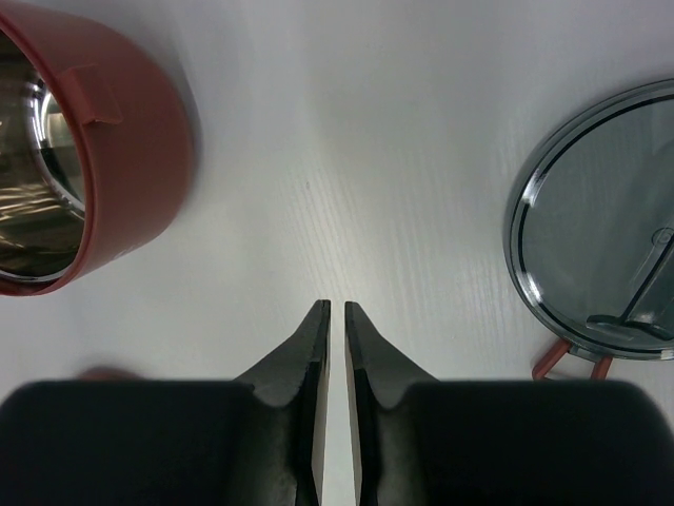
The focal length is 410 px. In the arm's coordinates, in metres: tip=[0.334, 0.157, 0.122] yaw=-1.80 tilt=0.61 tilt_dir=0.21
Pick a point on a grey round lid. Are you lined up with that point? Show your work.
Grey round lid: at (591, 227)
Where the gripper would land, going straight down: (390, 232)
Offset right in the picture ~ 0.107 m
Offset up in the picture ~ 0.013 m
Picture right, in the arm's axes = (cos(yaw), sin(yaw)) = (cos(-1.80), sin(-1.80)) = (-0.227, -0.974)
Picture up, in the arm's axes = (-sin(yaw), cos(yaw)) = (0.974, -0.227)
Move = offset right * picture right + offset up * picture up = 0.107 * (-0.227, -0.974) + 0.013 * (0.974, -0.227) = (-0.012, -0.107) m
Target = tip + move = (0.334, 0.157) + (-0.012, -0.107) = (0.322, 0.050) m
Length of the move = sqrt((-0.012)**2 + (-0.107)**2) = 0.108 m
Lined up (within 0.02 m)? 0.108 >= 0.02, so no
